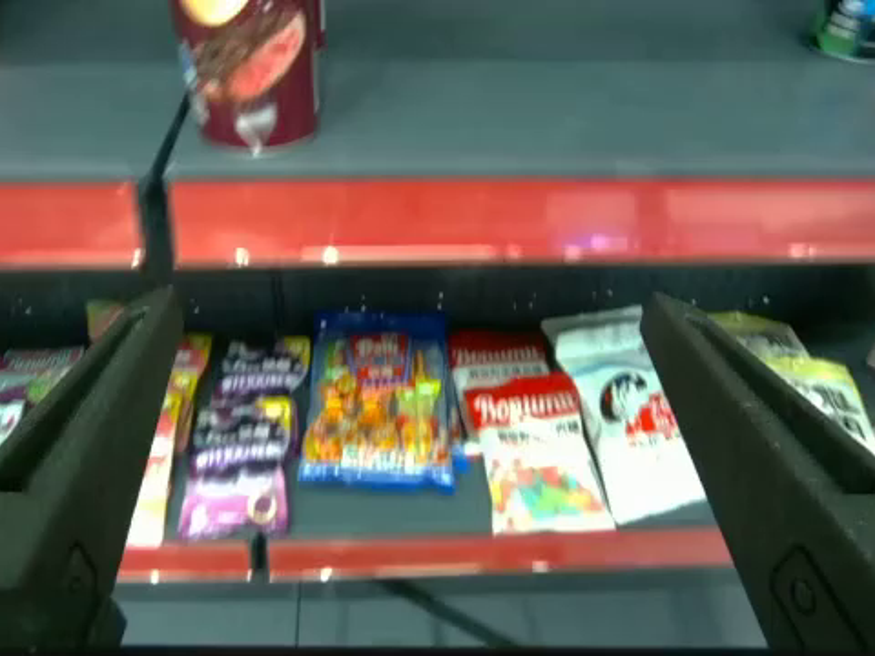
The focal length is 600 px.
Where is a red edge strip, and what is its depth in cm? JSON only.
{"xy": [471, 219], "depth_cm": 29.6}
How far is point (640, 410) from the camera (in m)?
0.65
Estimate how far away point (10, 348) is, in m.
0.77
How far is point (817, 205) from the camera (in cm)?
30.0
